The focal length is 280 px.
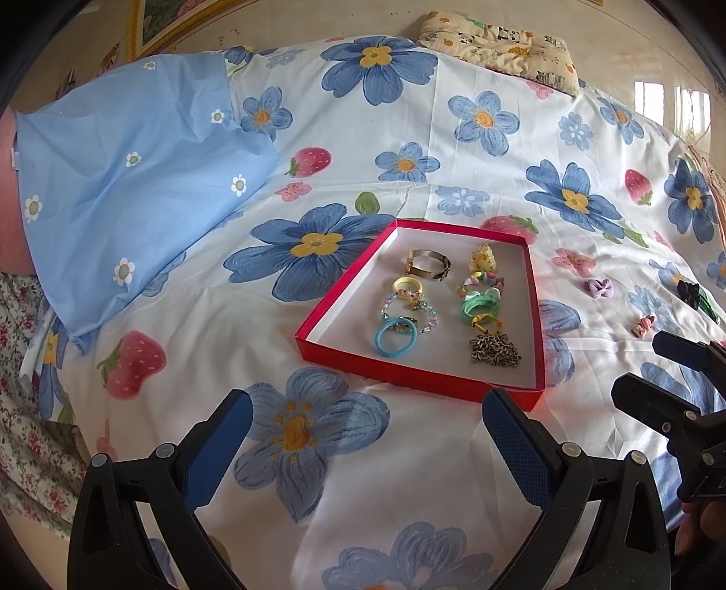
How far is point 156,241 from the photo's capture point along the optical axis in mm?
378

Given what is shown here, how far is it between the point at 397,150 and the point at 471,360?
1.801 ft

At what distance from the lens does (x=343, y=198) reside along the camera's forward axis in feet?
1.782

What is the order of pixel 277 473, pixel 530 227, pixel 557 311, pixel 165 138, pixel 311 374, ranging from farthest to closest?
1. pixel 165 138
2. pixel 530 227
3. pixel 557 311
4. pixel 311 374
5. pixel 277 473

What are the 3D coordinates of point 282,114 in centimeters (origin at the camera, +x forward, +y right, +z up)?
(58.1, -22.4, 51.9)

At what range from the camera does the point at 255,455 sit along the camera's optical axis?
185 mm

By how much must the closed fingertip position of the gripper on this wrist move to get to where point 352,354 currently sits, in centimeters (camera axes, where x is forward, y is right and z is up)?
(9.1, -1.2, 0.0)

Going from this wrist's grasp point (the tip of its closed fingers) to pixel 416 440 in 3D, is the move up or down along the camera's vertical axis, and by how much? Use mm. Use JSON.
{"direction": "down", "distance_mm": 49}

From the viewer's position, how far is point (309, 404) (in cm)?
20.7

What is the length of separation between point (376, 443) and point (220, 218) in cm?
53.7

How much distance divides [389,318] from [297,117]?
61.9cm

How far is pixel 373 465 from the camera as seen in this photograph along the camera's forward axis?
15.7 cm

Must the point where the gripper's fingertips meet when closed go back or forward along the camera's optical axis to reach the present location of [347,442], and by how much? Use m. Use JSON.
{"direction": "forward", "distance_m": 0.038}

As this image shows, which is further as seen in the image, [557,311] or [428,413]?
[557,311]

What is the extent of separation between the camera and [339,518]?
137 mm

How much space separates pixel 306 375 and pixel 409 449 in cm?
10.5

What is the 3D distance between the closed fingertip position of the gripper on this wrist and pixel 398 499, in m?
0.082

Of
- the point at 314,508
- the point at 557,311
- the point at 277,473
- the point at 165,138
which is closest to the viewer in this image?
the point at 314,508

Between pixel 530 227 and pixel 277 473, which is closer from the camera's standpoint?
pixel 277 473

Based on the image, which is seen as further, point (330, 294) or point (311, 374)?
point (330, 294)

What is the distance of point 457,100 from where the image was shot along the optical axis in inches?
19.16

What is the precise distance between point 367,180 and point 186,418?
56.9 centimetres

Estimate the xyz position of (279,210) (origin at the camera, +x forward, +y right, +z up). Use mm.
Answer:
(528, -181, 205)

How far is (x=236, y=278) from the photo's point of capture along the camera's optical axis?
0.367m

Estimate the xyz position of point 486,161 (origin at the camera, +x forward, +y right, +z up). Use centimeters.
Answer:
(55.2, 28.1, 35.3)

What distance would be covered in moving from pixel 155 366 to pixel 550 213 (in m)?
0.720

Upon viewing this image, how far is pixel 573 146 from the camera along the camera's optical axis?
1.586 ft
